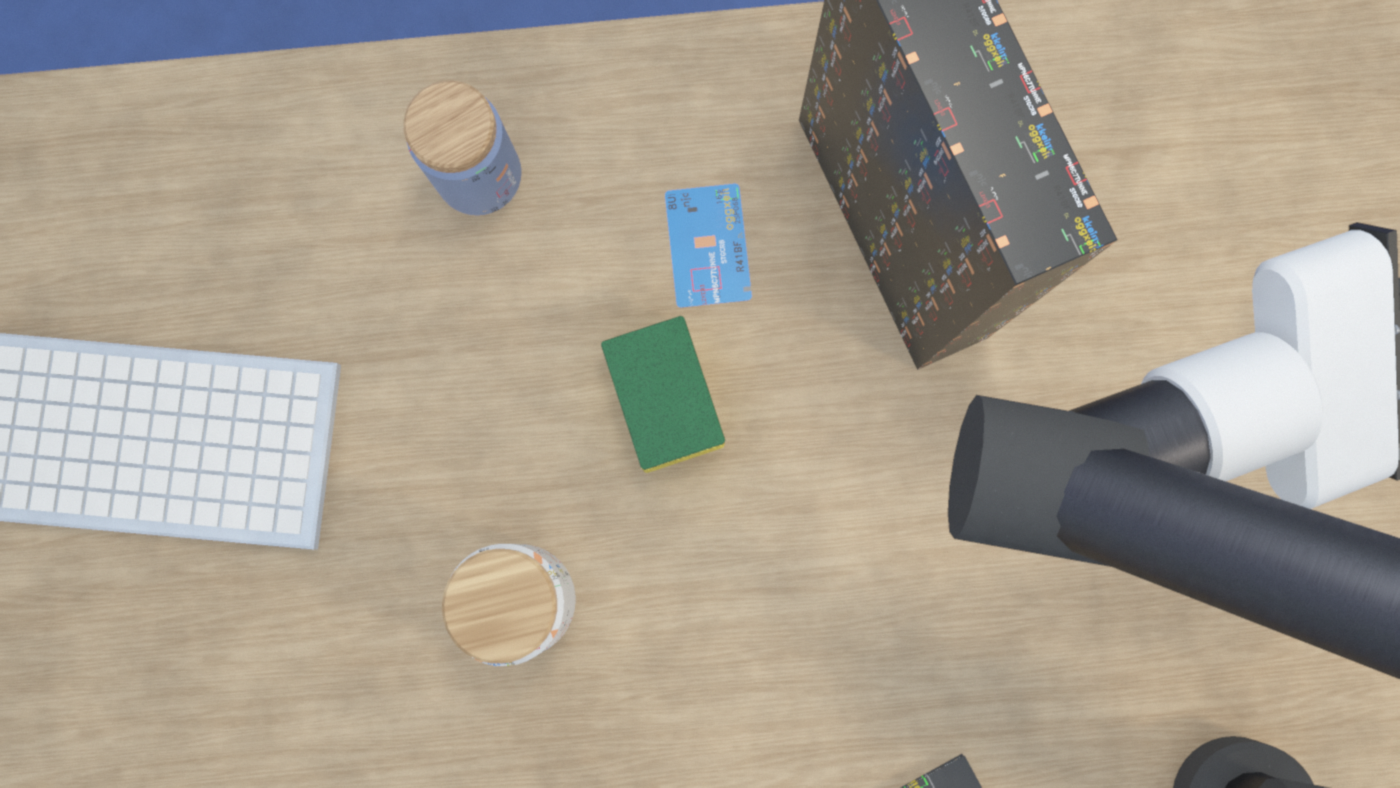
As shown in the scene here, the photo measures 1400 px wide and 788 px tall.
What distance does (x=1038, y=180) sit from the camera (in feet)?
2.011

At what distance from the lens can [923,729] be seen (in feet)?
2.826

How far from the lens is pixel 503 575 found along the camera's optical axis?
779 mm

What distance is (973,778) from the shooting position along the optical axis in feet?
2.783

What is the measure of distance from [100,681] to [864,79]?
649 millimetres

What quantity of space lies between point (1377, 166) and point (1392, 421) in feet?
1.258

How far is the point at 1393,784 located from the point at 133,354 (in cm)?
91.5

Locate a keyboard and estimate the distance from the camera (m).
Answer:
(165, 440), 0.874 m

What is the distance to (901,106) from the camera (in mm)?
661

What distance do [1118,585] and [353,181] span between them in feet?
2.010

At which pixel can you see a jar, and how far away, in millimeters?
(462,147), 798 millimeters

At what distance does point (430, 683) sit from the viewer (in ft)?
2.844

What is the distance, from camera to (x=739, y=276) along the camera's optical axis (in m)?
0.900

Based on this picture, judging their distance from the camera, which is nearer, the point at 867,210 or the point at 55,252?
the point at 867,210

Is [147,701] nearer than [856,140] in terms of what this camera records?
No

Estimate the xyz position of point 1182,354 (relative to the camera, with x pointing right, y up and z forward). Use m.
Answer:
(0.342, 0.028, 0.893)

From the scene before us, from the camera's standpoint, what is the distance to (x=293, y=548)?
879mm

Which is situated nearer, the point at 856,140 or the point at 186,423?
the point at 856,140

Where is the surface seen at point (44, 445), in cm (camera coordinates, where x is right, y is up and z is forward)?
(-45.3, -3.6, 87.1)
